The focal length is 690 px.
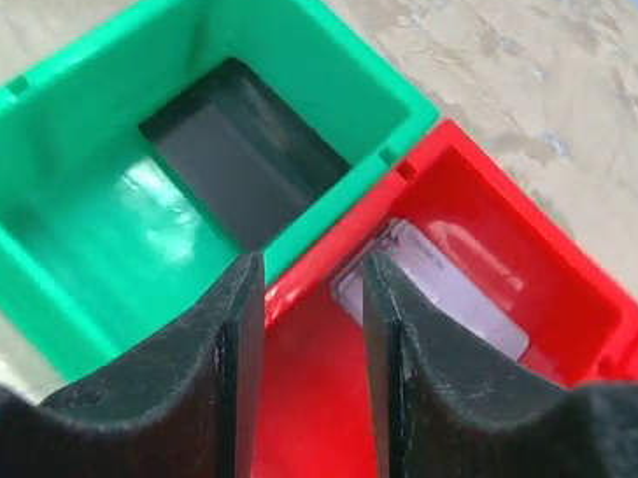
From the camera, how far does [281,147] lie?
0.347 metres

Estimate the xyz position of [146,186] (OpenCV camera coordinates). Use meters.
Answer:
(-0.083, -0.025, 0.330)

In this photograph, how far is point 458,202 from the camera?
12.33 inches

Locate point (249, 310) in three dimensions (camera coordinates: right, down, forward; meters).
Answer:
(-0.011, 0.012, 0.113)

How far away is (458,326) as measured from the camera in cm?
10.2

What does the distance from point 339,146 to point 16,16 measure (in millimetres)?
177

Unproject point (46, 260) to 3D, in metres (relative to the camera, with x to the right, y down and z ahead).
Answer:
(-0.122, 0.009, 0.307)

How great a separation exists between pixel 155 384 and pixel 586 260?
249 millimetres

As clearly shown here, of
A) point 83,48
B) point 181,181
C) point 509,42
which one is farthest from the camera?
point 509,42

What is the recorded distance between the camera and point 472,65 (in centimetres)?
40.7

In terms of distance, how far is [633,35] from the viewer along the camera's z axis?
45.0cm

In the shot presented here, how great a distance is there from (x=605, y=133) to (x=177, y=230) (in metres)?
0.265

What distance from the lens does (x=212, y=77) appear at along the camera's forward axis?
0.351 m

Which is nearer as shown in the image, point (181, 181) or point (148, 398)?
point (148, 398)

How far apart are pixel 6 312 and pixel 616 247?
0.317 m

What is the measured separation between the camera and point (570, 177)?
39.9 cm

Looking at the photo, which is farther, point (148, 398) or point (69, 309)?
point (69, 309)

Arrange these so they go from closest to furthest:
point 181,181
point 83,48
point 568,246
point 83,48, point 568,246, point 181,181

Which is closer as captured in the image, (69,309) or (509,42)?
(69,309)

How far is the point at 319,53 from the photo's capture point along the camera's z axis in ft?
1.012

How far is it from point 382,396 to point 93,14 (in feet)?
1.028

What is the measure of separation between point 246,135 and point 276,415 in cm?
13.6

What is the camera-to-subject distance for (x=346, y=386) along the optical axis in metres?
0.324
